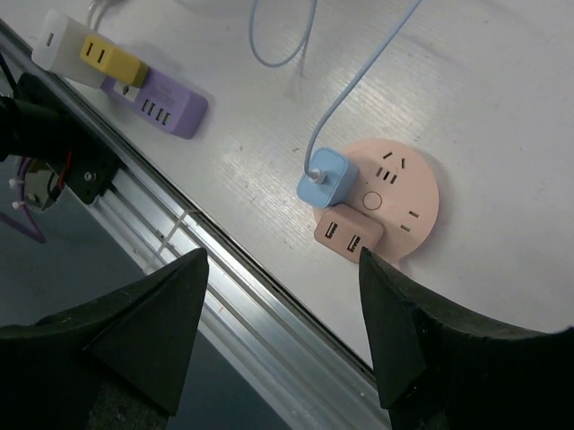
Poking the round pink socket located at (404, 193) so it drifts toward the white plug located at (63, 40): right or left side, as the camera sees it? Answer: right
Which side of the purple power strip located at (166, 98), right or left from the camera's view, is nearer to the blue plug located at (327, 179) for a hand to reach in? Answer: right
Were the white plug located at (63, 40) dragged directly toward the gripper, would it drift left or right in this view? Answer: right
